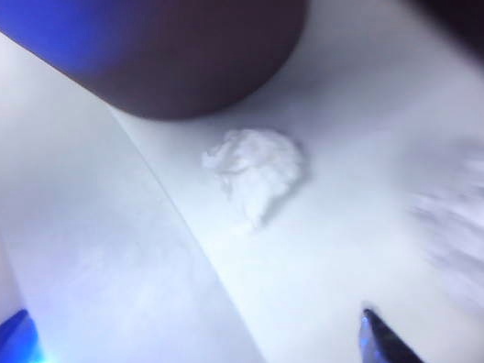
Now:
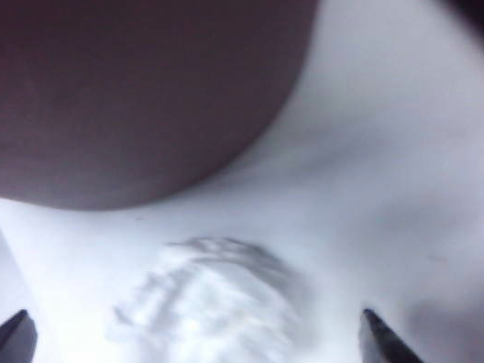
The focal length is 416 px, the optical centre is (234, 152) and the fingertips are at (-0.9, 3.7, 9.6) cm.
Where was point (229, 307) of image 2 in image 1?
[266, 150]
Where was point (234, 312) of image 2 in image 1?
[268, 154]
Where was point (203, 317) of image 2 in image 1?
[251, 156]
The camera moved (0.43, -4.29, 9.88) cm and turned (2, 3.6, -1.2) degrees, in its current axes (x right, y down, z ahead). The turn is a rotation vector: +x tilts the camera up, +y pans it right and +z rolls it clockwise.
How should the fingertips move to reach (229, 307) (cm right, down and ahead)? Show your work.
In image 1: (266, 150)
Lens distortion: small
Without the rotation = (266, 150) rotated by (-2, -3.6, 1.2) degrees = (240, 165)
Disparity in y = 165 − 307 = -142 px
Pixels from centre = 165 − 152 = 13 px
Depth = (focal length × move down − pixels from centre × move ahead) / disparity = (416 × (-4.29) − 13 × 9.88) / (-142) = (-1784.64 − 128.44) / (-142) = -1913.08 / (-142) = 13.5 cm
Right of the camera = (x − centre x) × depth / focal length = (229 − 234) × 13.5 / 416 = -0.2 cm
Down from the camera = (y − centre y) × depth / focal length = (307 − 152) × 13.5 / 416 = 5.0 cm
Offset = (right, down, depth) − fingertips = (-0.2, 5.0, 13.5) − (-0.9, 3.7, 9.6) = (0.7, 1.3, 3.9) cm
Between the fingers? no
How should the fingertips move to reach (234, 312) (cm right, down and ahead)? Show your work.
In image 1: (268, 154)
Lens distortion: small
Without the rotation = (268, 154) rotated by (-2, -3.6, 1.2) degrees = (242, 169)
Disparity in y = 169 − 312 = -143 px
Pixels from centre = 169 − 152 = 17 px
Depth = (focal length × move down − pixels from centre × move ahead) / disparity = (416 × (-4.29) − 17 × 9.88) / (-143) = (-1784.64 − 167.96) / (-143) = -1952.6 / (-143) = 13.7 cm
Right of the camera = (x − centre x) × depth / focal length = (234 − 234) × 13.7 / 416 = 0.0 cm
Down from the camera = (y − centre y) × depth / focal length = (312 − 152) × 13.7 / 416 = 5.3 cm
Offset = (right, down, depth) − fingertips = (0.0, 5.3, 13.7) − (-0.9, 3.7, 9.6) = (0.9, 1.6, 4.1) cm
Between the fingers? no
